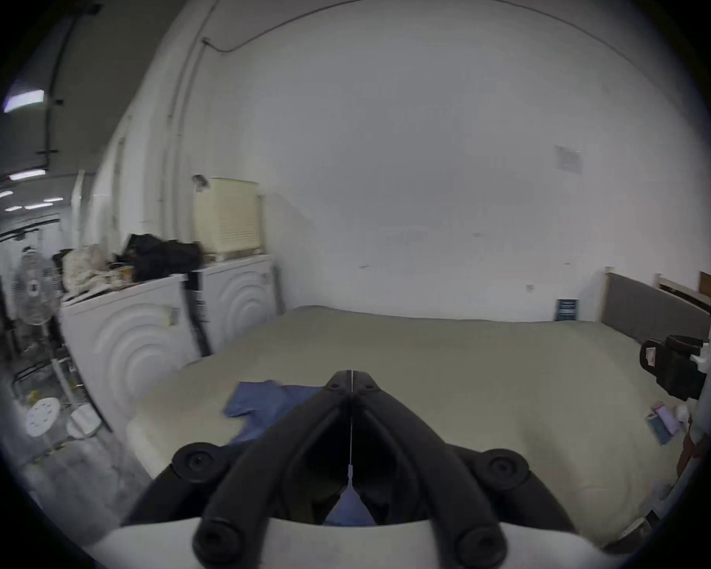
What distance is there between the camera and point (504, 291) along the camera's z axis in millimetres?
1056

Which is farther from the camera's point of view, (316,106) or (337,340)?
(316,106)

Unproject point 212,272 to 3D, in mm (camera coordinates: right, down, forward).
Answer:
(-667, -54, 891)

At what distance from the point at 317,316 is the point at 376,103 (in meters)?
1.32

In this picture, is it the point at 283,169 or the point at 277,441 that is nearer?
the point at 277,441

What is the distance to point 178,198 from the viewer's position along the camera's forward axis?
1.27m

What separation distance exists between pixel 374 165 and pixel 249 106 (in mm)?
1216

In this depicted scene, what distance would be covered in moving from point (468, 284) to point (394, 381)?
0.76 meters

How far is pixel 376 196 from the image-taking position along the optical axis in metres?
1.17

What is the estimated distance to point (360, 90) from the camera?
101.9cm

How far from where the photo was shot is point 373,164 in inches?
44.33

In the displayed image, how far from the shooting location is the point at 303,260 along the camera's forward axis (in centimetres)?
139.8

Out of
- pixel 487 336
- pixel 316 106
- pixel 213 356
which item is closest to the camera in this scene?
pixel 213 356

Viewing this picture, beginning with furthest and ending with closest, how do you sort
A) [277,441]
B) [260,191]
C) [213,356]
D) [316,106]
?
[260,191] > [316,106] > [213,356] > [277,441]

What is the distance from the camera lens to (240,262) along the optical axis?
1.07 meters

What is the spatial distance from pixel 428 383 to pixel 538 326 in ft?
2.71

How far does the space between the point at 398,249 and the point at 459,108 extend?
925mm

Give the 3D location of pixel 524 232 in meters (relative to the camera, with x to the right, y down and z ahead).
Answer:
(0.925, -0.283, 0.956)

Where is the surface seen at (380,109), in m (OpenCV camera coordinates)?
(0.151, -1.027, 1.026)

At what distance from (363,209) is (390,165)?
0.30 meters

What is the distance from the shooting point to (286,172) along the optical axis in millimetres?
1297

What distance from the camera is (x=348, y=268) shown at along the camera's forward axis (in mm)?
1313
